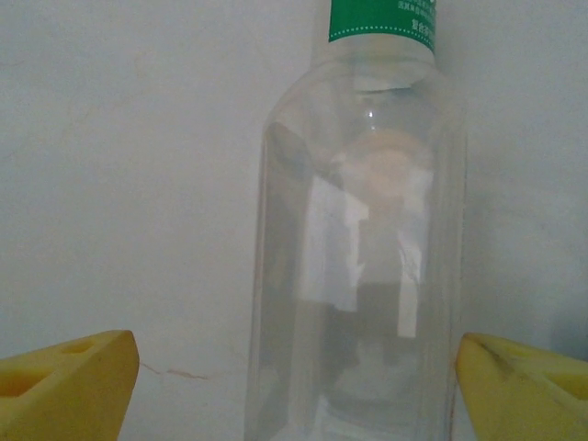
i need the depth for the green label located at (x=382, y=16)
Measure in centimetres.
10.4 centimetres
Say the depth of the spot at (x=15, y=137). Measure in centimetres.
24.7 centimetres
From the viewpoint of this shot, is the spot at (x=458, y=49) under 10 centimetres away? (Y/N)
N
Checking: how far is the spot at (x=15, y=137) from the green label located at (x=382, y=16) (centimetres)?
26.0 centimetres
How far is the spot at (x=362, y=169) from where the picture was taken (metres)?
0.138 metres
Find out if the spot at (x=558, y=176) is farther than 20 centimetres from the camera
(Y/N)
N
